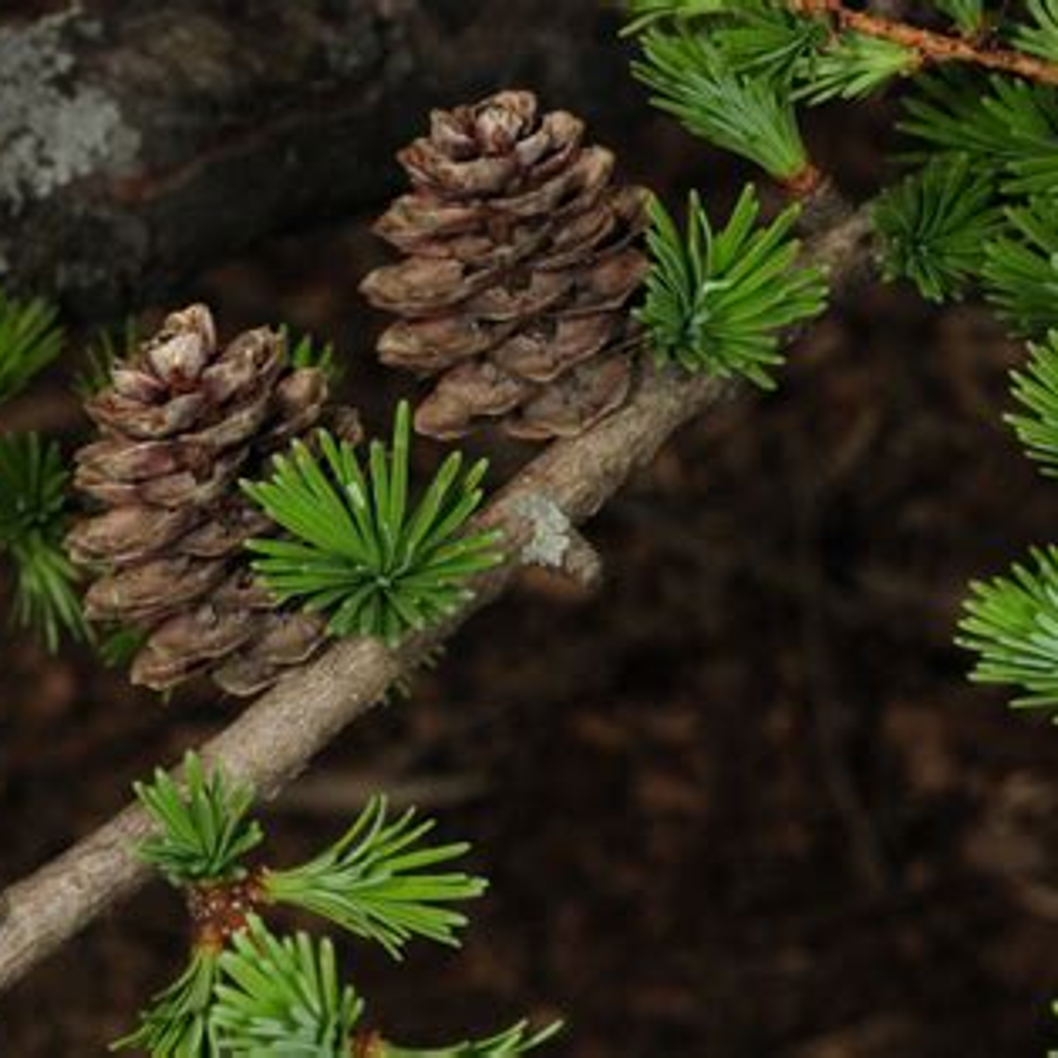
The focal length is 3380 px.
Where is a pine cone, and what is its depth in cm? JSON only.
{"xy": [193, 503], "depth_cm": 29.0}
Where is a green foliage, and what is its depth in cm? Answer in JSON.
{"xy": [372, 534], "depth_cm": 27.6}
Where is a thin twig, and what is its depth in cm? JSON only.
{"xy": [325, 678], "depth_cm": 28.8}
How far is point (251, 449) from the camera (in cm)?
29.4
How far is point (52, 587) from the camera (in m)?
0.352
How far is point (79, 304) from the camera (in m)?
0.400
